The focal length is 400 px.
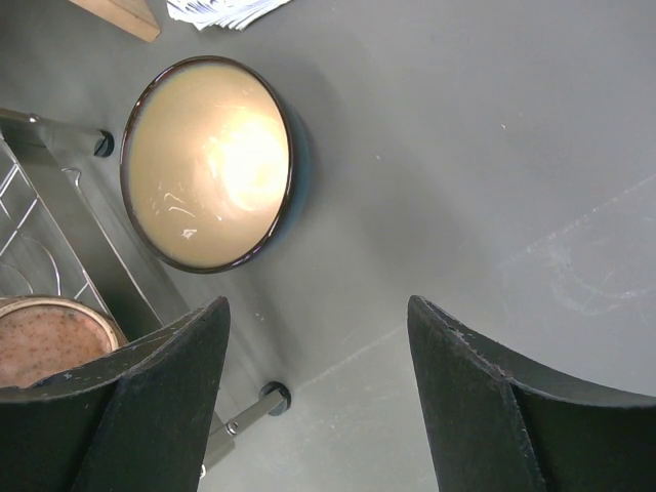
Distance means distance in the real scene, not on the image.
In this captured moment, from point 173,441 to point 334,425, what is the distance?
20.4 centimetres

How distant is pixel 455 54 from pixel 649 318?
0.582 ft

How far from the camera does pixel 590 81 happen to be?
0.209 m

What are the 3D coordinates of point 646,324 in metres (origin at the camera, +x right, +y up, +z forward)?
(0.165, -0.039, 0.205)

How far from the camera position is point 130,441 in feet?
0.237

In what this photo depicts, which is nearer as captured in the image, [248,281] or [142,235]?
[142,235]

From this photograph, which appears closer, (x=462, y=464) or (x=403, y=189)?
(x=462, y=464)

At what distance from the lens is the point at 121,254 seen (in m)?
0.346

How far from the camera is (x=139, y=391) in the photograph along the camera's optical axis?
0.249 ft

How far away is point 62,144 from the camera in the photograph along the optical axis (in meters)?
0.322

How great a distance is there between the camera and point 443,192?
24.1 cm

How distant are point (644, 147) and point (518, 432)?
20.5 centimetres

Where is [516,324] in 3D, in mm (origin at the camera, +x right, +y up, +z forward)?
(108, -43, 229)

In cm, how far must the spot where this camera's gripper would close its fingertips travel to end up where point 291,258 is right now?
13.6

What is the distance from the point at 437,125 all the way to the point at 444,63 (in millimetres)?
37

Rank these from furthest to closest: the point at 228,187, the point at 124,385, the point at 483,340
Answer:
the point at 228,187, the point at 483,340, the point at 124,385

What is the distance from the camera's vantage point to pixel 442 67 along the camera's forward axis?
23.7cm

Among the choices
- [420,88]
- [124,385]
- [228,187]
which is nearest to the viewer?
[124,385]

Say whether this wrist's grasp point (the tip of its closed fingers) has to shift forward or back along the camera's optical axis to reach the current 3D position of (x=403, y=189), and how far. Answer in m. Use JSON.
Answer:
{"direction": "forward", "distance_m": 0.101}

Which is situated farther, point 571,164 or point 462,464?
point 571,164

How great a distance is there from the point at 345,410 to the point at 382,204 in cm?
14.1

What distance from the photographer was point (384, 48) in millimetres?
249

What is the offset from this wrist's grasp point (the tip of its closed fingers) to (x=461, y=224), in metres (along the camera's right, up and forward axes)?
(0.083, 0.035, 0.089)

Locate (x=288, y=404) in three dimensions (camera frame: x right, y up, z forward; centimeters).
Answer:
(-2.8, -11.2, 28.9)

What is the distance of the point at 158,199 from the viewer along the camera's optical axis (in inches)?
10.05

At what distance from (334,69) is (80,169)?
0.252 metres

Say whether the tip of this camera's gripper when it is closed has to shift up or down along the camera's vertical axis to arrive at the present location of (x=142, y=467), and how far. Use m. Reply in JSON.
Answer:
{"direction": "down", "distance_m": 0.022}
